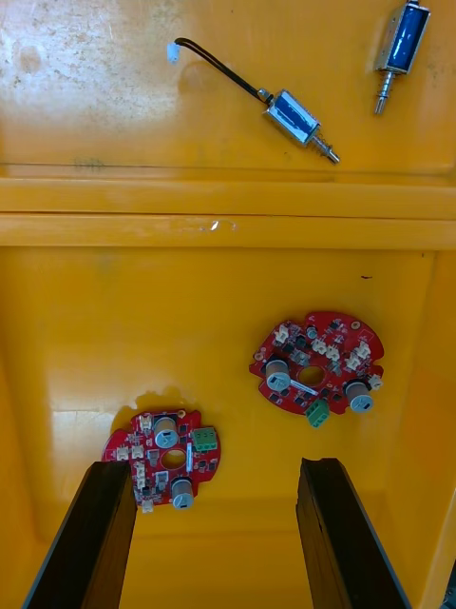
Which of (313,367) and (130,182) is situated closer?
(130,182)

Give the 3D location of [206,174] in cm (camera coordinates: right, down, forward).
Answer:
(-0.7, -7.1, 22.1)

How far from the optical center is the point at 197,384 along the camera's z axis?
27.8 centimetres

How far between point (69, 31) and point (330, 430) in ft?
1.05

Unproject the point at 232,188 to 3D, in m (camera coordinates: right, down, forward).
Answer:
(0.006, -0.048, 0.169)

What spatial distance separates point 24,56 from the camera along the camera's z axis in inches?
7.99

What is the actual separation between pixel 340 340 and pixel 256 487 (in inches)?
6.10

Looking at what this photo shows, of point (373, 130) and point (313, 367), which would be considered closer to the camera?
point (373, 130)

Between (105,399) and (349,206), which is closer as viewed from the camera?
(349,206)

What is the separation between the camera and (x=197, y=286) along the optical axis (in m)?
0.25

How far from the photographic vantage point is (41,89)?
209mm

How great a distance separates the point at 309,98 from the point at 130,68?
104 mm

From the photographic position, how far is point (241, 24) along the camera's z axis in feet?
0.67

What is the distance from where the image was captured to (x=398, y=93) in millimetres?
219

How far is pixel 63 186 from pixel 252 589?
333 millimetres

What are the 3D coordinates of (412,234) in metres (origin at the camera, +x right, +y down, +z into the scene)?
(0.094, -0.030, 0.181)

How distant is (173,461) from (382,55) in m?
0.31

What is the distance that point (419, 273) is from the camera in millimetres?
257

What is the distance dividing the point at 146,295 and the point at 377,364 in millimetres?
177

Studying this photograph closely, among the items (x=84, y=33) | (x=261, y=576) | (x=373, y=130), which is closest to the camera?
(x=84, y=33)

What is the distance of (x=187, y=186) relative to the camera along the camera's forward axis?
0.552 ft

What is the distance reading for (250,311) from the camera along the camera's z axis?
10.22 inches

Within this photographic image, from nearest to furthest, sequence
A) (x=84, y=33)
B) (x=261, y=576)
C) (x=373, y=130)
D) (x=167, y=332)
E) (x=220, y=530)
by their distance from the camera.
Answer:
(x=84, y=33) < (x=373, y=130) < (x=167, y=332) < (x=261, y=576) < (x=220, y=530)
